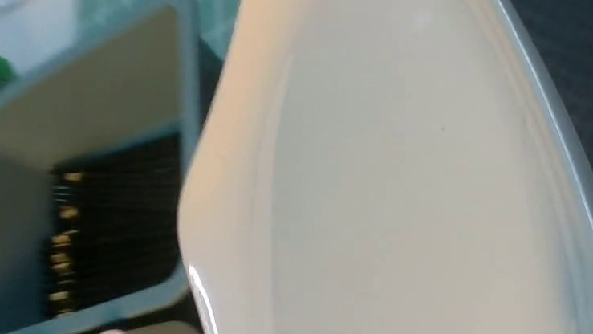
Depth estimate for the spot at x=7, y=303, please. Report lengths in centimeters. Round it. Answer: 63
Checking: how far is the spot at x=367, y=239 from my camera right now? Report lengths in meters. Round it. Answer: 0.21
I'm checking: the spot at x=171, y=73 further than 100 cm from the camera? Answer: nope
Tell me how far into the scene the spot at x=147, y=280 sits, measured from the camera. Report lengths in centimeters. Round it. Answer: 57
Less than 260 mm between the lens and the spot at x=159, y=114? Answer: nope
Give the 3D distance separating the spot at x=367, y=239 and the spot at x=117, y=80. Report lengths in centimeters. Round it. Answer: 43
